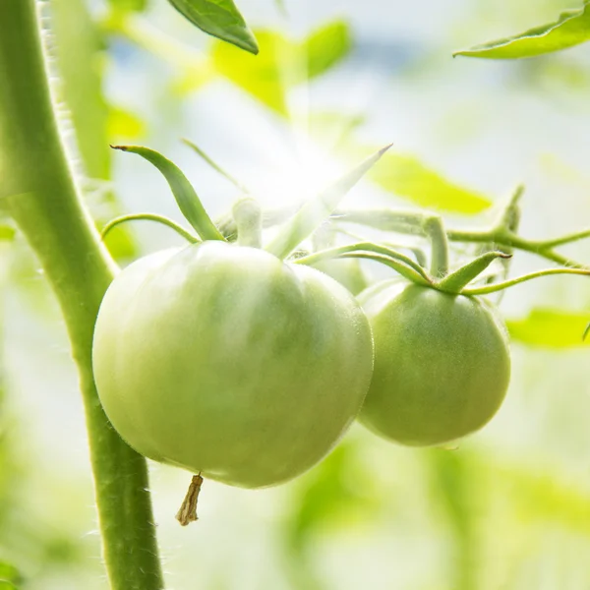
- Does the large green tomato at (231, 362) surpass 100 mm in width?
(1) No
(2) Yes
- (1)
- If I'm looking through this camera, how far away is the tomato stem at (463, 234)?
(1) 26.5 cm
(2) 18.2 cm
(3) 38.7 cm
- (3)
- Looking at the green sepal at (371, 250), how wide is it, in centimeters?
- 0.4 cm
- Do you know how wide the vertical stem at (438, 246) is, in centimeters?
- 0.5 cm
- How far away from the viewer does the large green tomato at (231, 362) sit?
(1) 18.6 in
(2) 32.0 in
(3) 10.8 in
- (3)
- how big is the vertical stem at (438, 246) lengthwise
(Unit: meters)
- 0.018 m
